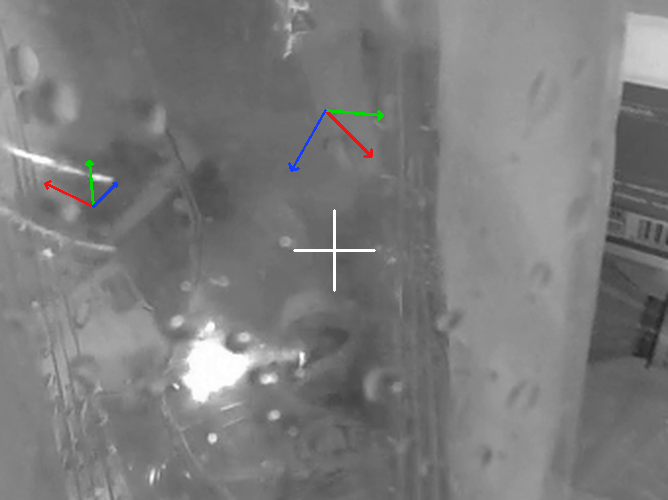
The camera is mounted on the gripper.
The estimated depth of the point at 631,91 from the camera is 301 mm.
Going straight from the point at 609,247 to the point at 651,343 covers 69 mm.
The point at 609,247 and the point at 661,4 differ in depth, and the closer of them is the point at 661,4.
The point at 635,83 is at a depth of 297 mm.
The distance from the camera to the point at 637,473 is 325 mm.
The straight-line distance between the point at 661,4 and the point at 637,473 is 185 mm.
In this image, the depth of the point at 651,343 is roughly 322 mm.
